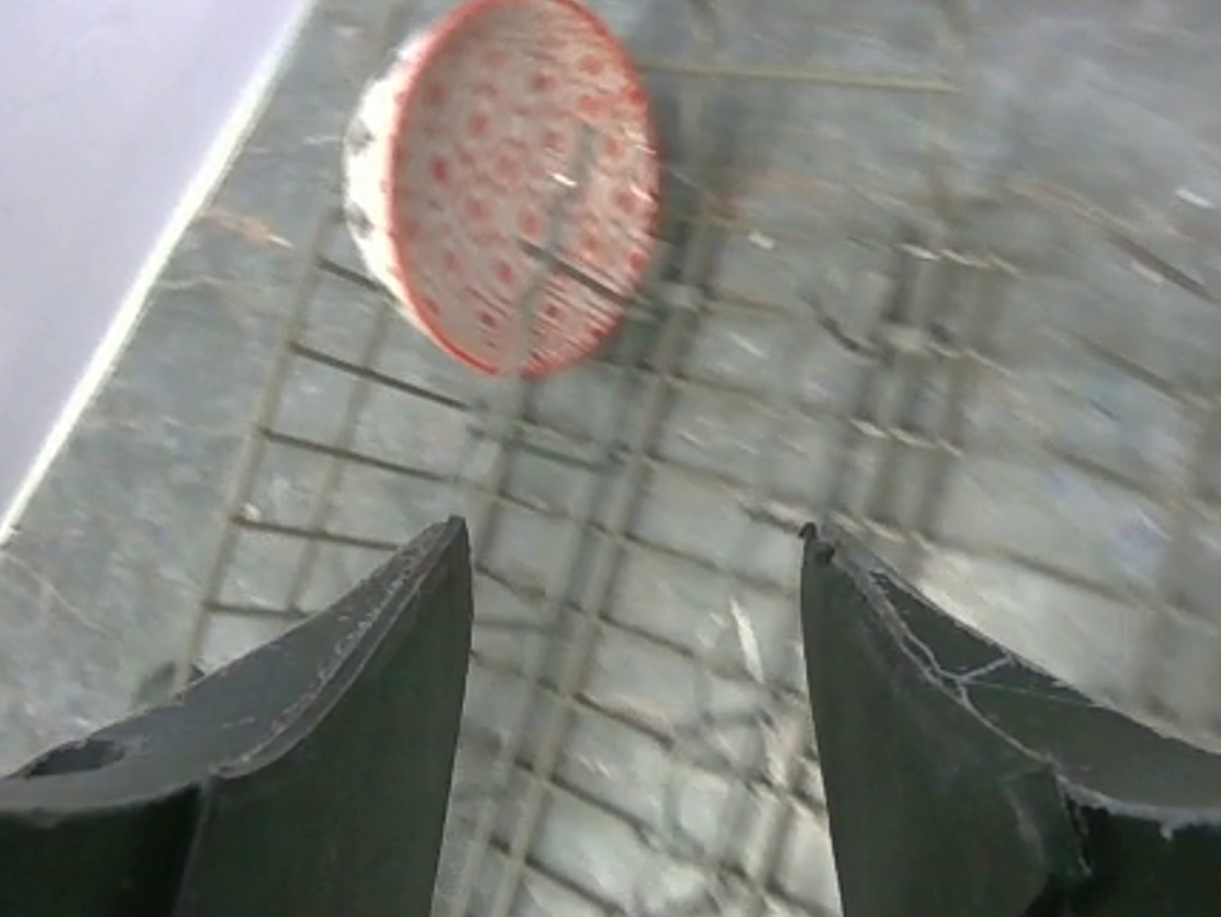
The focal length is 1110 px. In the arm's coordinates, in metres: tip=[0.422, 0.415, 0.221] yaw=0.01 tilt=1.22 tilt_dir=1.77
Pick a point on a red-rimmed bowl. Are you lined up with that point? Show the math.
Red-rimmed bowl: pixel (518, 262)
Where the gripper would land, going straight down: (964, 665)
Error right in the picture ~ -0.127 m
Error up in the picture ~ 0.135 m
Picture right, in the arm's axes = (cos(yaw), sin(yaw)) = (cos(0.01), sin(0.01)) = (1.000, 0.010)
Picture up, in the arm's axes = (-sin(yaw), cos(yaw)) = (-0.010, 1.000)
Move = error right * picture right + error up * picture up = -0.127 * (1.000, 0.010) + 0.135 * (-0.010, 1.000) = (-0.128, 0.134) m
New position = tip + move = (0.422, 0.415) + (-0.128, 0.134) = (0.294, 0.549) m
Distance to move = sqrt((-0.128)**2 + 0.134**2) = 0.185 m
Lined up (within 0.02 m)? 0.185 >= 0.02, so no
